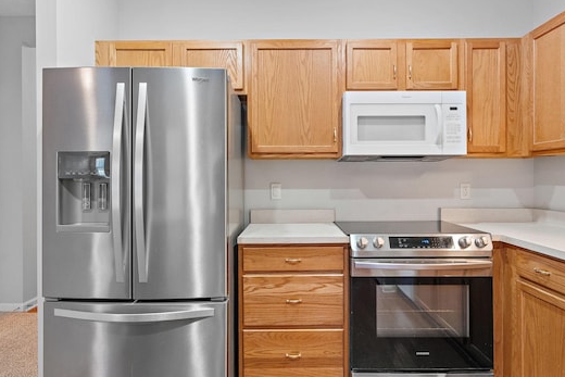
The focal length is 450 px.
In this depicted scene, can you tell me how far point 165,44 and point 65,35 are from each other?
59 centimetres

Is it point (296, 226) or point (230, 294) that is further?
point (296, 226)

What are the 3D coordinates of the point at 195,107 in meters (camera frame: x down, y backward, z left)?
(-0.38, -2.15, 0.41)

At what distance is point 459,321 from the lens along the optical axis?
238cm

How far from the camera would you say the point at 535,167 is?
3.16m

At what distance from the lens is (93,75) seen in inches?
84.7

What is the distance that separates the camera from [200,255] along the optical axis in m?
2.15

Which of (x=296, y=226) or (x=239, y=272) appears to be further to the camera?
(x=296, y=226)

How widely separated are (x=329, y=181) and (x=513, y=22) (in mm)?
1685

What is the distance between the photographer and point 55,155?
2.16m

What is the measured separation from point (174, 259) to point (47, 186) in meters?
0.70

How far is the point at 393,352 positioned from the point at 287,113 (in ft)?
5.01

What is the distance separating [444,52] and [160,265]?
210 centimetres

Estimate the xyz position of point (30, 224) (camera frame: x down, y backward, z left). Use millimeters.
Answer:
(328, -4161, 2286)

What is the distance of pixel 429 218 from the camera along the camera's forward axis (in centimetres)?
318

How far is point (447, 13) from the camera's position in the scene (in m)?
3.18

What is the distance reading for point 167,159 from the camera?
2135 millimetres

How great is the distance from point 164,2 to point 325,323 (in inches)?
95.8

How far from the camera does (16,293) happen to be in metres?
4.13

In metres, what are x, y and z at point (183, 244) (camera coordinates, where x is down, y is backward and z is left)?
(0.27, -2.14, 0.47)
